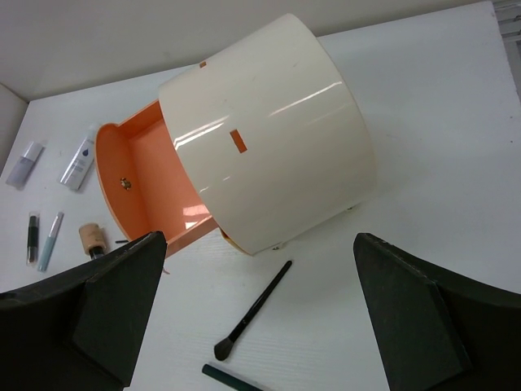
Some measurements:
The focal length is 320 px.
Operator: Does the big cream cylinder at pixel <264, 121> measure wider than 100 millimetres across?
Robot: yep
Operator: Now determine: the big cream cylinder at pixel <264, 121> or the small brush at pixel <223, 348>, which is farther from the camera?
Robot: the small brush
